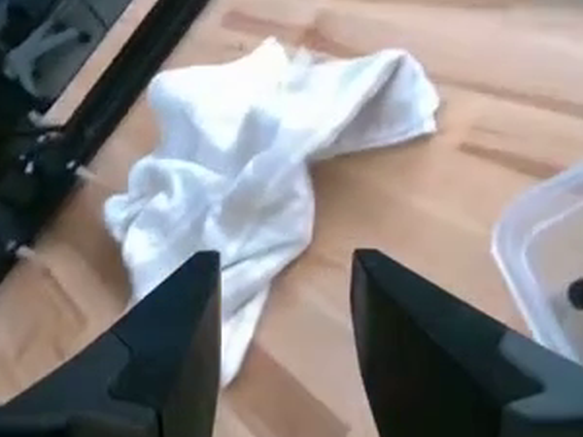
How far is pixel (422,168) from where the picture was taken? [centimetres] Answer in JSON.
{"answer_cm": 43.3}
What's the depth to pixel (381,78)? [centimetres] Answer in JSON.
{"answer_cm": 42.4}
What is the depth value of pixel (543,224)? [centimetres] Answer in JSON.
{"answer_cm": 29.8}
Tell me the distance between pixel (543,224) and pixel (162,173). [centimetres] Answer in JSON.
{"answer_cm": 32.0}
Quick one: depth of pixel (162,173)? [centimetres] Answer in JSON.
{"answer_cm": 52.4}
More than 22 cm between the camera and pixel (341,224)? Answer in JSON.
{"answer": true}
